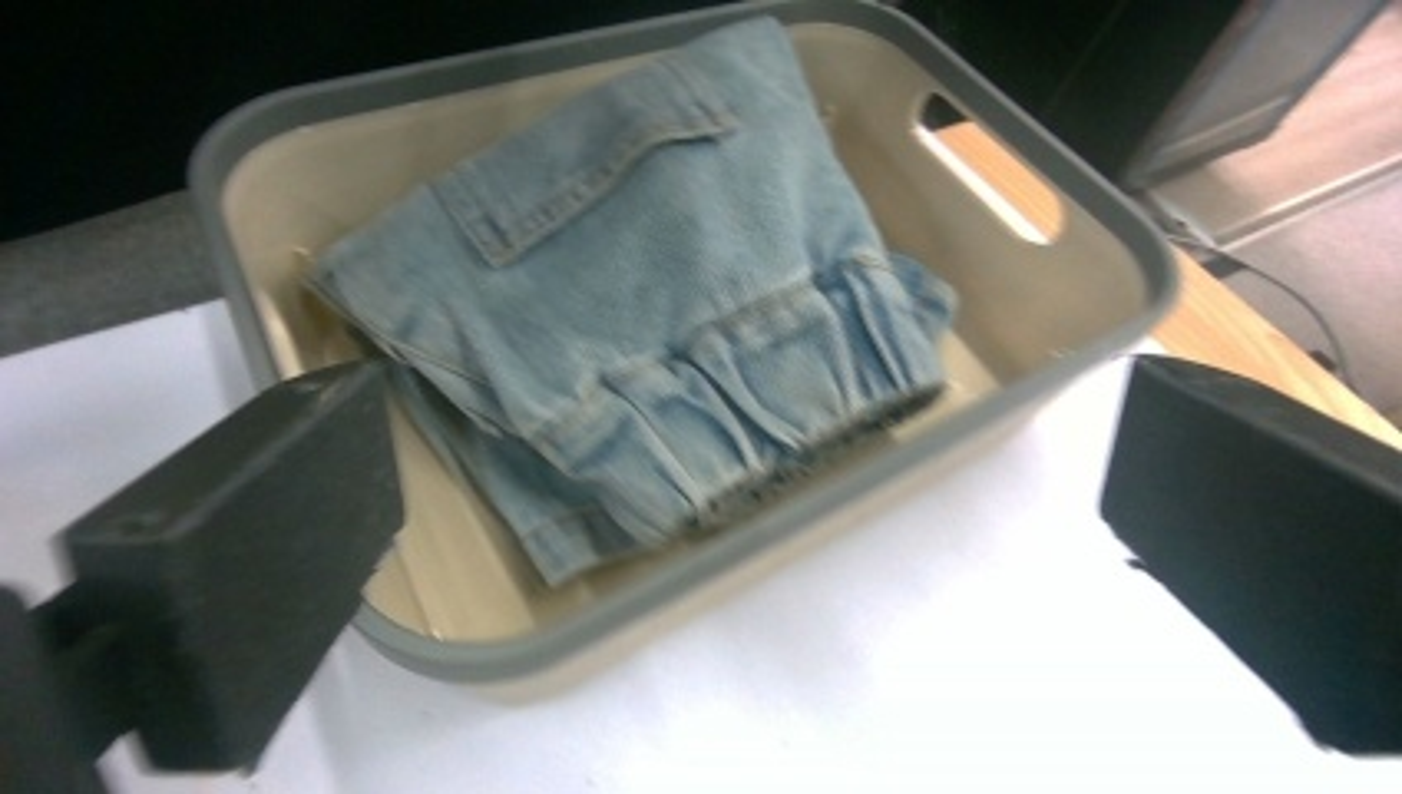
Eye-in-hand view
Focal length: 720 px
will need to grip the jeans seen at 659,322, how wide is it
Answer in cm. Just the number.
Answer: 16.7
